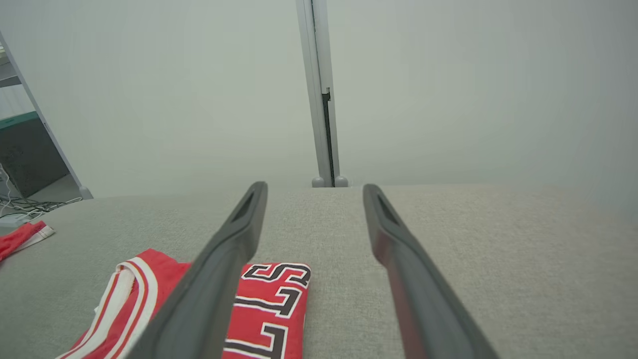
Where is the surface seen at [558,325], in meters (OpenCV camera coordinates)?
(0.197, 0.121, 0.185)

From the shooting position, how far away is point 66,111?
78.6 centimetres

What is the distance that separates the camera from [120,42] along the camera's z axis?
0.649m

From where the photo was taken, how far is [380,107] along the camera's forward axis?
0.615 metres

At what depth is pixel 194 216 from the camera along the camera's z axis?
15.82 inches

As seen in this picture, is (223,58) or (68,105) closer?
(223,58)

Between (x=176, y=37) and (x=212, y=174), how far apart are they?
0.400m

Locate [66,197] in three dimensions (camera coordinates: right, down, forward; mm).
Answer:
(-1579, 127, 1469)

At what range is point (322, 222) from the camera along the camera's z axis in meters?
0.340

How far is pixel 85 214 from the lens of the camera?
1.544 ft

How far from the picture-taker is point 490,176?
64.5 centimetres

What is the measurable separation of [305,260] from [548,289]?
0.774 feet

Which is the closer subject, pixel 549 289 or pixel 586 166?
pixel 549 289

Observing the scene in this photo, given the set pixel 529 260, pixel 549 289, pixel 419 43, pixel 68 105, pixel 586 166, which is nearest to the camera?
pixel 549 289

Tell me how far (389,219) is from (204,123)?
0.754m

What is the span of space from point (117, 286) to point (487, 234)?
0.409 meters

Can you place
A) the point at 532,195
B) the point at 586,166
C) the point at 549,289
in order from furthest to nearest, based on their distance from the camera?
the point at 586,166
the point at 532,195
the point at 549,289

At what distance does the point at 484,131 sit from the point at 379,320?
582mm

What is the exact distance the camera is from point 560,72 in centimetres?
50.5

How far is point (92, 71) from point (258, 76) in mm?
530

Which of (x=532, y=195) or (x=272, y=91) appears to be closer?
(x=532, y=195)

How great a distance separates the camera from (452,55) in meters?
0.533

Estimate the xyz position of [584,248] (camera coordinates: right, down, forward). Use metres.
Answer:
(0.293, 0.078, 0.249)
